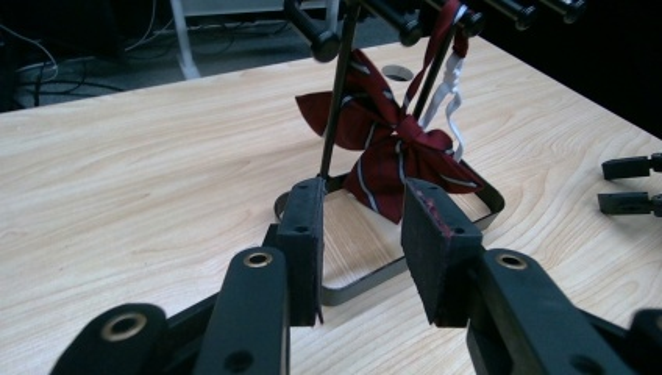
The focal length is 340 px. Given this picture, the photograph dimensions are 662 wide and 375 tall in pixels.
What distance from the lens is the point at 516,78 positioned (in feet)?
1.772

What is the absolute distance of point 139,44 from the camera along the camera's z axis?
166.5 centimetres

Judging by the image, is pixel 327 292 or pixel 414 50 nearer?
pixel 327 292

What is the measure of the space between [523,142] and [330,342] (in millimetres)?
349

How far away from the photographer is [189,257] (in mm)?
272

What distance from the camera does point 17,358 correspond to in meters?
0.212

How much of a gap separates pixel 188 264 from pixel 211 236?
30mm

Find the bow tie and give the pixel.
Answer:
[391, 147]

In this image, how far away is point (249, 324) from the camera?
52 mm

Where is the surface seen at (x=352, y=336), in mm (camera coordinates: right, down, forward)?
(15, 107, 244)

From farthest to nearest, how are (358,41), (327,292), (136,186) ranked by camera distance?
(358,41), (136,186), (327,292)

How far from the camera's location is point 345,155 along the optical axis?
373 millimetres

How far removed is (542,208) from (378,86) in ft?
0.806

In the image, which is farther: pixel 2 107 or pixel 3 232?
pixel 2 107

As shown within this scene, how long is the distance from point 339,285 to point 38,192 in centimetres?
27.5

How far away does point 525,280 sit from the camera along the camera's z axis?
0.205 ft

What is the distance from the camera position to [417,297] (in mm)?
270

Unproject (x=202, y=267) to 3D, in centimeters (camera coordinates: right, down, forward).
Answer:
(-10.2, 6.3, 26.7)
